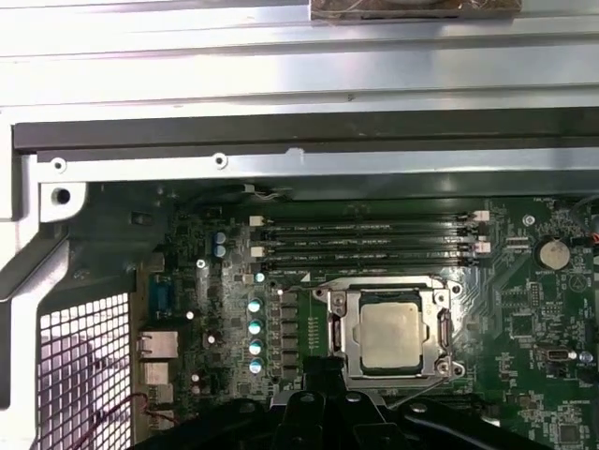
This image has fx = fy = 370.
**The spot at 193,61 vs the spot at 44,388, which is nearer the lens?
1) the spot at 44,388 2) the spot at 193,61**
1)

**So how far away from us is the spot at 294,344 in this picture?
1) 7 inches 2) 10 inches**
2)

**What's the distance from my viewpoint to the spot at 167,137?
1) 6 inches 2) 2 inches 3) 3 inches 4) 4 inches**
4)

